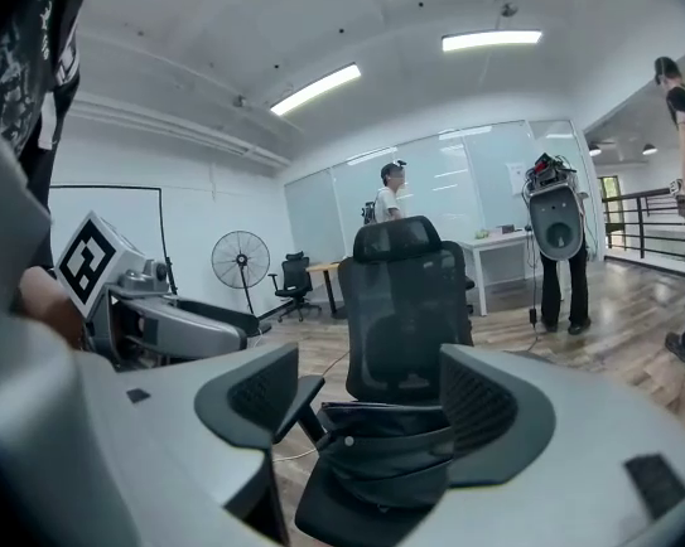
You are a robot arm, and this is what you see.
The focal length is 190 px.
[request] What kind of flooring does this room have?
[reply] It has wood-look plank flooring in brownish-grey tones.
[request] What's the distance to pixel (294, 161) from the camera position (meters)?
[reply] Looks like 3.37 m.
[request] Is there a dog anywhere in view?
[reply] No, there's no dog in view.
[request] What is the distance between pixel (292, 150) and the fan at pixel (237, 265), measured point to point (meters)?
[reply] About 2.52 m, straight-line.
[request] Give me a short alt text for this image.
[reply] Wide-angle gripper view of a white-walled room with office furniture and several people standing around.
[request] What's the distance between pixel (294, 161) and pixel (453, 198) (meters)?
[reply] 3.03 m or so.
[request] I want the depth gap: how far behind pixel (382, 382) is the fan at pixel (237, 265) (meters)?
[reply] 1.91 m behind.
